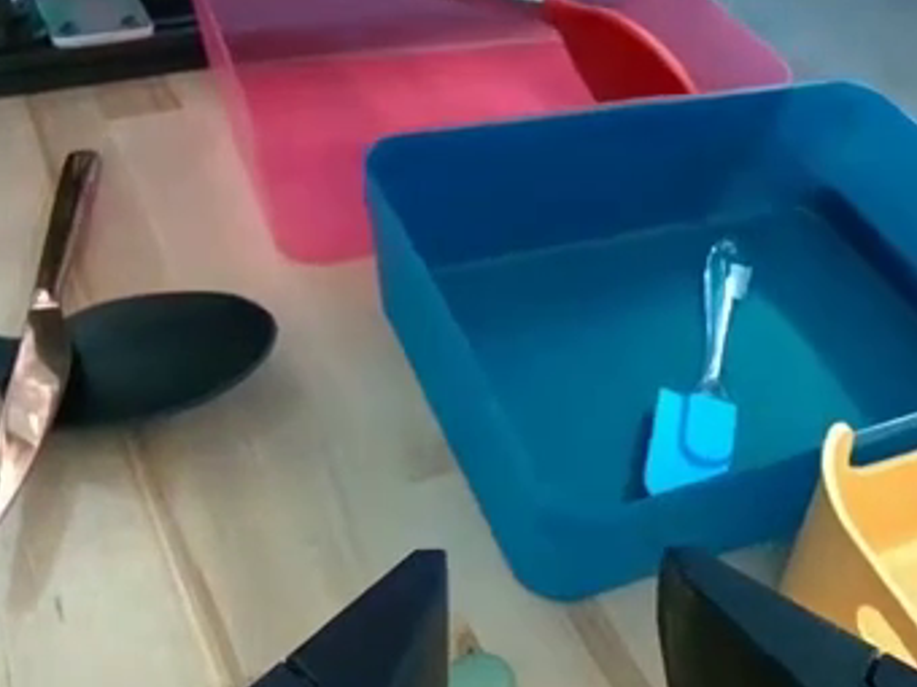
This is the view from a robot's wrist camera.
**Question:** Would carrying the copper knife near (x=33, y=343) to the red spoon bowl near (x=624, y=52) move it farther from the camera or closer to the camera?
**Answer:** farther

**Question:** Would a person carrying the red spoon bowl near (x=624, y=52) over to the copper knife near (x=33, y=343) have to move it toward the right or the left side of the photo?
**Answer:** left

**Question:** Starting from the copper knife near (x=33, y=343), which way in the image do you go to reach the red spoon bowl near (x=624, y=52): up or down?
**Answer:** up

